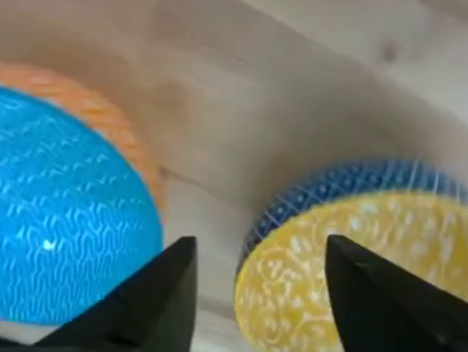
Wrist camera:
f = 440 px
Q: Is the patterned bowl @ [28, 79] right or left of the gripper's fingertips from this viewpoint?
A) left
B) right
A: A
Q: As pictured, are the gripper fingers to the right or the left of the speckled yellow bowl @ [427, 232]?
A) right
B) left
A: B
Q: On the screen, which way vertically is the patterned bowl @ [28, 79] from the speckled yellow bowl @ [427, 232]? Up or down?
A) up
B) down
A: A
